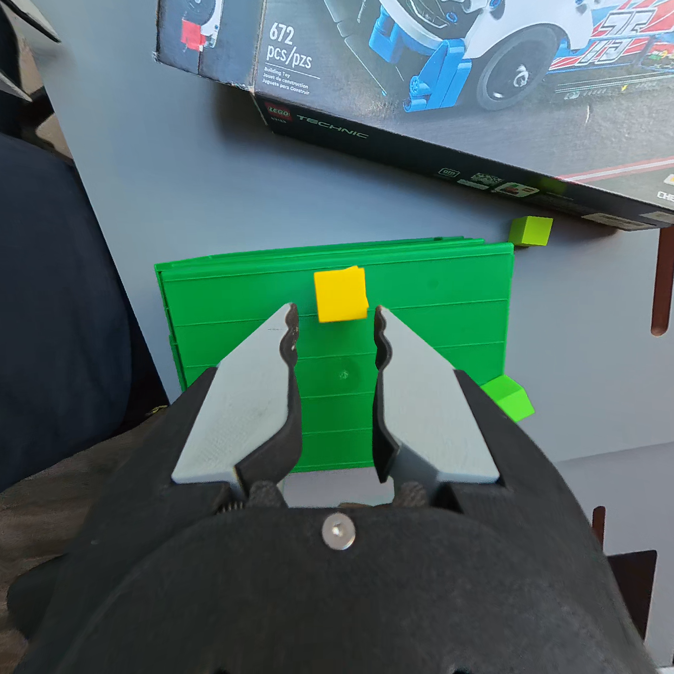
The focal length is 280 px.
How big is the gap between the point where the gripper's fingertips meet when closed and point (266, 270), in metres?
0.085

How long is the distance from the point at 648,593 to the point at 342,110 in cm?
92.4

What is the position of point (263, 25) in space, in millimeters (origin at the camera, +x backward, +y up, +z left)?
(-197, 218, 52)

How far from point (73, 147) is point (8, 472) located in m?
0.304

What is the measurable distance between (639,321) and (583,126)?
0.245 metres

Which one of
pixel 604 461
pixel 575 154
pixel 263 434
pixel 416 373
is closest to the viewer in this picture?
pixel 263 434

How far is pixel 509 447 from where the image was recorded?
6.9cm

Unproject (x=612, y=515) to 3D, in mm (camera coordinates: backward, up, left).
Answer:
(-477, -301, -464)

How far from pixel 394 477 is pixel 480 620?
35mm

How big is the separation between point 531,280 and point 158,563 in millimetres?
378

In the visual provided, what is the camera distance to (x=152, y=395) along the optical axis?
370mm

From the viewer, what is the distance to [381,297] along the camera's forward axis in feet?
0.710

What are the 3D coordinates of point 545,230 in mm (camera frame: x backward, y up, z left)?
(-278, 104, -205)

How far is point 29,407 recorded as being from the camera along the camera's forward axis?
0.231m

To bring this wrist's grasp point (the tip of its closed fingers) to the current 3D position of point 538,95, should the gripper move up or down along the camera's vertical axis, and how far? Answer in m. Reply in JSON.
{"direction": "up", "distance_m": 0.166}

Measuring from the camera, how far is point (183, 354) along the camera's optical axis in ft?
0.744

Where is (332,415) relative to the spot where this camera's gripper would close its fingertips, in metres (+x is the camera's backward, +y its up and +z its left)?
(-0.088, -0.081, 0.003)

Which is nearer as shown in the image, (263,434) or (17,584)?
(263,434)

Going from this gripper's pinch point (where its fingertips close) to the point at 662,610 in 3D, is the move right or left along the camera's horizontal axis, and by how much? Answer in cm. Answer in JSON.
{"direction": "right", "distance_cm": 62.2}

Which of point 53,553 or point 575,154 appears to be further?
point 53,553

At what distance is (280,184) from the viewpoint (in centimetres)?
28.8

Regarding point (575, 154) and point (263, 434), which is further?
point (575, 154)

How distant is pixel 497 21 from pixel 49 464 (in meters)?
0.539

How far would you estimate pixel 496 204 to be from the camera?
29.4 cm

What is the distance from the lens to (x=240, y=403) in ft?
0.264

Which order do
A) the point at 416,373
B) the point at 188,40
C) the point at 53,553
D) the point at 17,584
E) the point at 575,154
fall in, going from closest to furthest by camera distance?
1. the point at 416,373
2. the point at 188,40
3. the point at 575,154
4. the point at 17,584
5. the point at 53,553

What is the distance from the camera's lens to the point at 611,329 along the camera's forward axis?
13.02 inches
